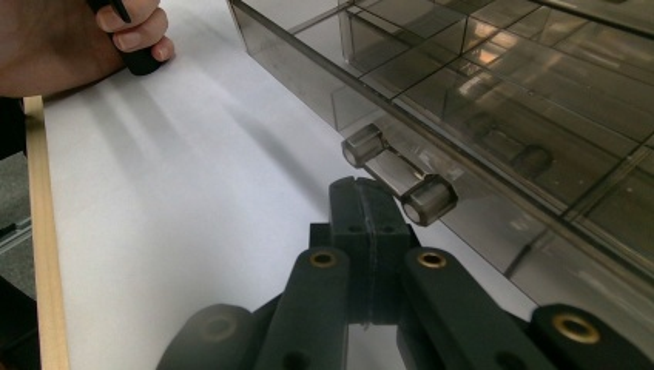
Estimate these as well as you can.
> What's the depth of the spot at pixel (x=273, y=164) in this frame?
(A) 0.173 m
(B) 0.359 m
A
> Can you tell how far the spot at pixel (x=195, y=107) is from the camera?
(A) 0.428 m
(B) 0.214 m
B
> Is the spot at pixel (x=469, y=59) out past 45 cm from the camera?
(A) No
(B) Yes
A
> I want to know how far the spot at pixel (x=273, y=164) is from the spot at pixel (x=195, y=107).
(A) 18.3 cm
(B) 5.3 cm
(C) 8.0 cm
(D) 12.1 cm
C
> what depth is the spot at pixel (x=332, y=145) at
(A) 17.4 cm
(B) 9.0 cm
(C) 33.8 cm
A
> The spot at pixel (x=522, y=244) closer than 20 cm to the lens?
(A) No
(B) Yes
B
